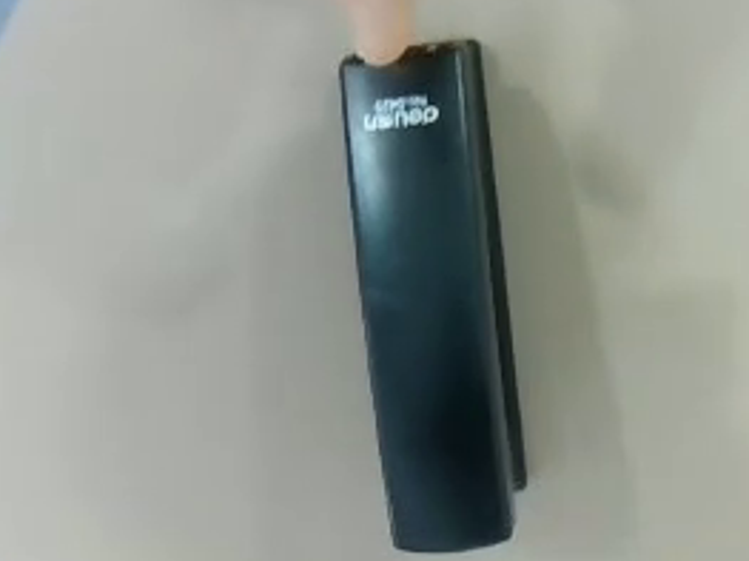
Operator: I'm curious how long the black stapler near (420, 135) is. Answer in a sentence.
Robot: It's about 11.0 centimeters long.
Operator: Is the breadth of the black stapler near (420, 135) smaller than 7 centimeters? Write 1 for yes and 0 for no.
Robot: 1
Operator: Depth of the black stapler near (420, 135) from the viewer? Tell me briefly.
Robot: Estimated at 21.8 centimeters.
